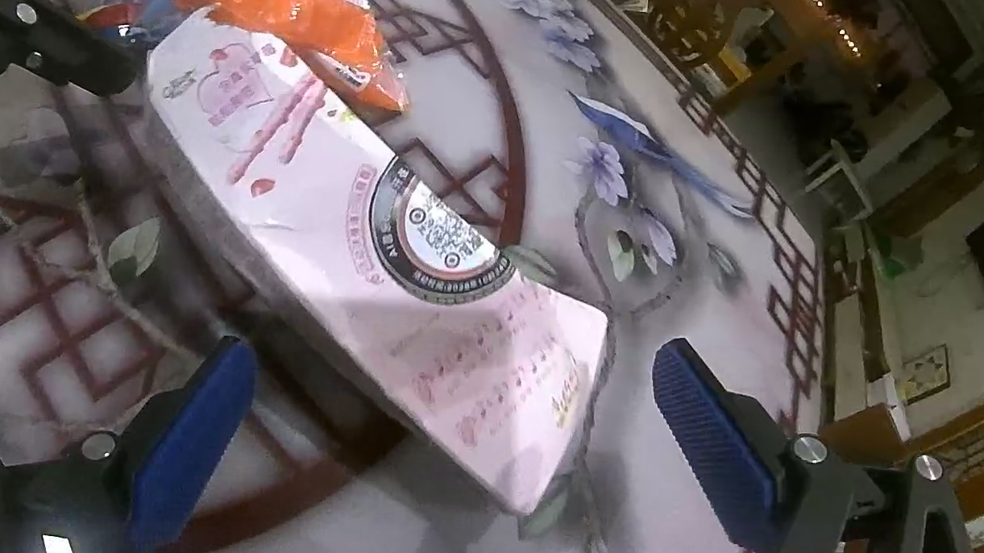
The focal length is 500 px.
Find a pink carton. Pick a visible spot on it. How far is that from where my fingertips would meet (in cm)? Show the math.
Where the fingertips would meet: at (457, 343), depth ≈ 12.9 cm
Pink carton: at (486, 356), depth ≈ 12.4 cm
Ahead = object depth − fingertip depth = 12.4 − 12.9 = -0.5 cm
Right of the fingertips ≈ 0.7 cm
Down from the fingertips ≈ 0.2 cm
Total distance = √(ahead² + right² + down²) = √((-0.5)² + 0.7² + 0.2²) = 0.9 cm
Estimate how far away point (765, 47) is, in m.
4.222
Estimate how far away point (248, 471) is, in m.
0.110
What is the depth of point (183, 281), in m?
0.129
